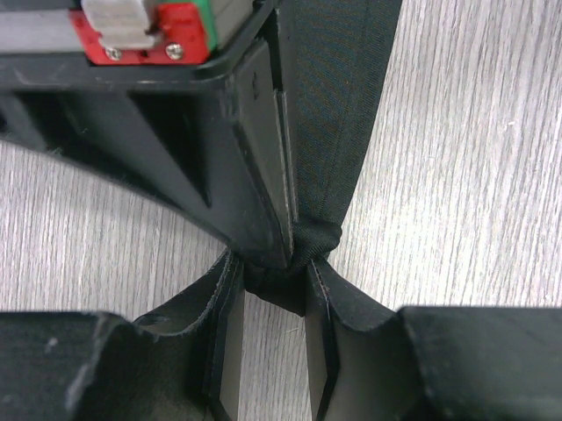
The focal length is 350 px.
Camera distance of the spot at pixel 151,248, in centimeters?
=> 15.9 cm
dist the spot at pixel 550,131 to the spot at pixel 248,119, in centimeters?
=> 14.2 cm
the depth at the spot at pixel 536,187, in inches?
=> 5.7 in
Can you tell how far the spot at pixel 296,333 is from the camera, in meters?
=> 0.155 m
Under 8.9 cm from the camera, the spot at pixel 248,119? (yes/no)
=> Yes
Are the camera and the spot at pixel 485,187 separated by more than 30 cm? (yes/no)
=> No
